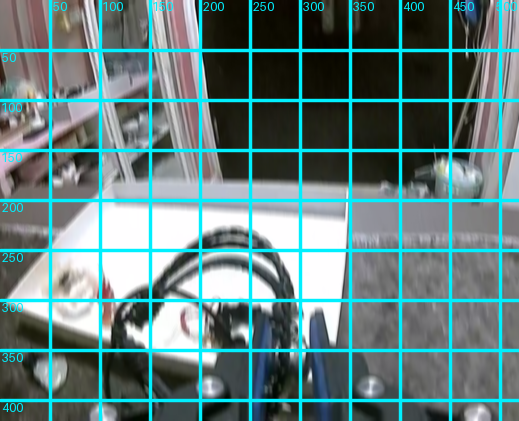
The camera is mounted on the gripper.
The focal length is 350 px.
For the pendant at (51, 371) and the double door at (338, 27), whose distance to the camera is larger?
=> The double door
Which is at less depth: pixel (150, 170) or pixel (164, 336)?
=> Pixel (164, 336)
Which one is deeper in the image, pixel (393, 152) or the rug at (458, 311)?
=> Pixel (393, 152)
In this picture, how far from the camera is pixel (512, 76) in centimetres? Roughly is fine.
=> Roughly 113 cm
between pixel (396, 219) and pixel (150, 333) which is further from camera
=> Pixel (396, 219)
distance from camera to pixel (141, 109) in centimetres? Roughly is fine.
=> Roughly 216 cm
